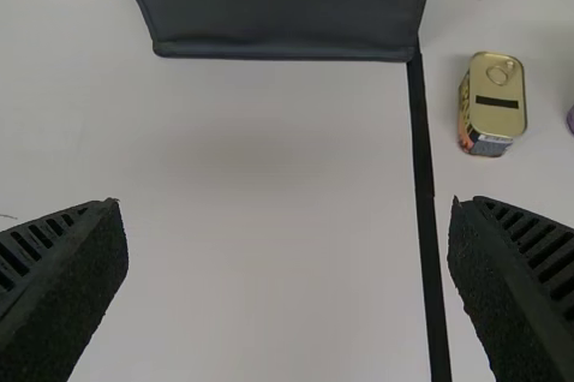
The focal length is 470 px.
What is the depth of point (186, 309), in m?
0.420
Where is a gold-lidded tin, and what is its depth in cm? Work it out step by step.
Pixel: (492, 90)
Edge pixels: (492, 53), (492, 156)
Apparent span = 156 - 53 = 103 px
Actual span ≈ 10.7 cm
Depth = focal length · actual span / apparent span = 470 · 10.7 / 103 = 48.8 cm
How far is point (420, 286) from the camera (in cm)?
43.2
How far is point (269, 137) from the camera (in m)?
0.494
